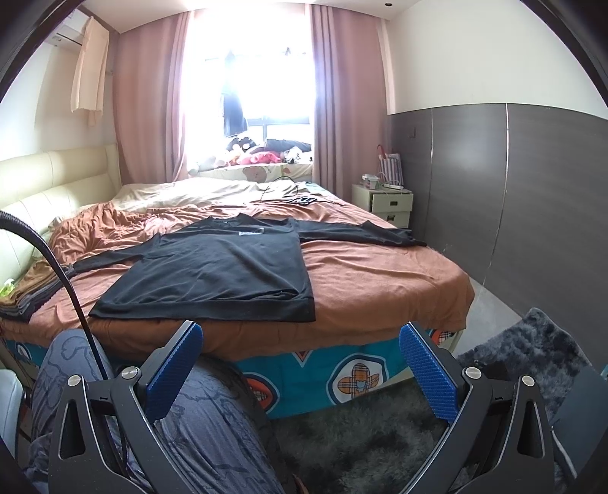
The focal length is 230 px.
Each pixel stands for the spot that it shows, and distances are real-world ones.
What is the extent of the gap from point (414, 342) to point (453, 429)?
0.06 m

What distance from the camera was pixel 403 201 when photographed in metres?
1.75

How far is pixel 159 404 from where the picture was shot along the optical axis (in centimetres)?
6.4

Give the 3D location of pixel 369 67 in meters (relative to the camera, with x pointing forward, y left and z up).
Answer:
(1.564, -0.607, 1.677)

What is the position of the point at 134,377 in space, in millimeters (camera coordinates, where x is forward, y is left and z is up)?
(63, 59, -42)

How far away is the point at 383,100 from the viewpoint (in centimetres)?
172.5

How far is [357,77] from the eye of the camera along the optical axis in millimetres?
1589

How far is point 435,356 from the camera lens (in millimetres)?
81

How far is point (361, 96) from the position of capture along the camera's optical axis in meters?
1.67

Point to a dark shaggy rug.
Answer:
[380, 437]

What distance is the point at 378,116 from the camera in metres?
1.78

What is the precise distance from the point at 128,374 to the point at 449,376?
117mm

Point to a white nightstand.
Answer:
[384, 201]

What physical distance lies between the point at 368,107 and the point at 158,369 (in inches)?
87.37

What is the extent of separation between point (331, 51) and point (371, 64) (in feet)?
1.30

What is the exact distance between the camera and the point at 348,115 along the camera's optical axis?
5.638 feet
